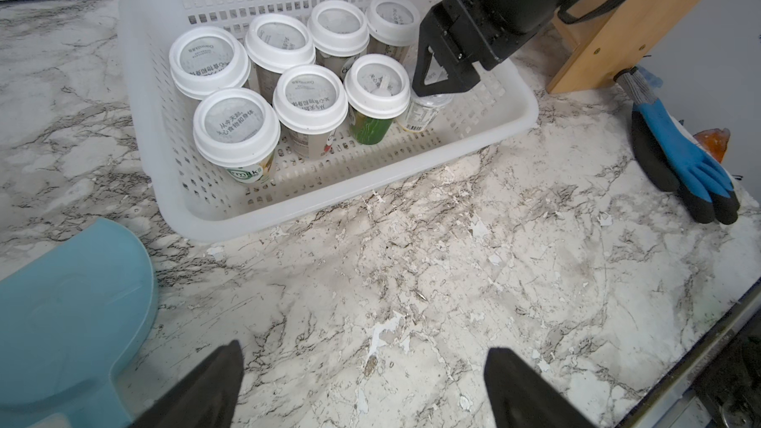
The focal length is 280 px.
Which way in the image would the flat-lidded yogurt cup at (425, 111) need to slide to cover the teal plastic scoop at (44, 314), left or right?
Left

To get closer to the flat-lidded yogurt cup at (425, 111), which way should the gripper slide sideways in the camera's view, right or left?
Right

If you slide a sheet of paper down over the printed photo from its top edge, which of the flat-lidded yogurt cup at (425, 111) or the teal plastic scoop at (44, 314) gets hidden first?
The flat-lidded yogurt cup

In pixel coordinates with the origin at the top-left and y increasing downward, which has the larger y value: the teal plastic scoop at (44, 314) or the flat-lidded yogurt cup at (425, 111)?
The teal plastic scoop

